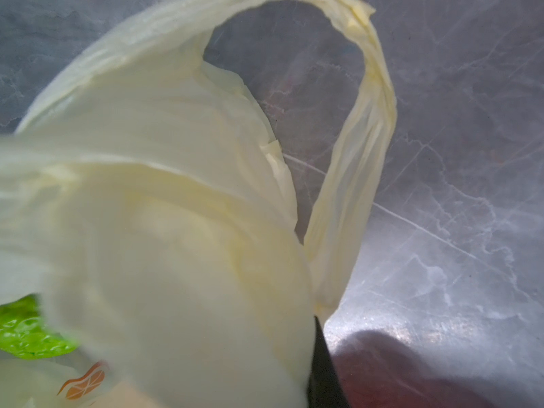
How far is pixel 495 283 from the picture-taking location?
0.126 meters

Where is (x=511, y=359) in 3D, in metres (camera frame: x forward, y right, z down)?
(0.125, 0.149, 0.092)

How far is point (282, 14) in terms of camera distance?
0.542 ft

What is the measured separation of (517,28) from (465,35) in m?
0.027

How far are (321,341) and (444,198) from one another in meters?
0.120

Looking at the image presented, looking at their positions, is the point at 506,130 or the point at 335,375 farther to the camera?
the point at 506,130

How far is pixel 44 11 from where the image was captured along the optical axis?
0.261 metres

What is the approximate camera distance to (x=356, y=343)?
16.3 cm

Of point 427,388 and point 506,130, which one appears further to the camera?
point 427,388

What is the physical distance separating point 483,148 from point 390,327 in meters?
0.125

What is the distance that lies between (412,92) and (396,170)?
4.8cm

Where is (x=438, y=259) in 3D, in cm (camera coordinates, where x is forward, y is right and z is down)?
(13.7, 10.9, 3.4)

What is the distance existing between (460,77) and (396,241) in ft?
0.343

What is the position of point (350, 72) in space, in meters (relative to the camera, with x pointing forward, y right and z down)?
(0.150, 0.055, -0.085)

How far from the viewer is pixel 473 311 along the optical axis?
0.431 ft

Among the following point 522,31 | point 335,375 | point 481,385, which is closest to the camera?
point 335,375

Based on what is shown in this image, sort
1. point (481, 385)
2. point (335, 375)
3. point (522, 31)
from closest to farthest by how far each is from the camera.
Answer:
point (335, 375), point (522, 31), point (481, 385)

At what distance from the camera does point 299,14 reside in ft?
0.525

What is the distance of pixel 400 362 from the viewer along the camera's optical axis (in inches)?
5.96

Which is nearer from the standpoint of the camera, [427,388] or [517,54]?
[517,54]

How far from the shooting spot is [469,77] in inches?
4.83

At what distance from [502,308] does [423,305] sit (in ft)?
0.146

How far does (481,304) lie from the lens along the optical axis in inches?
5.09
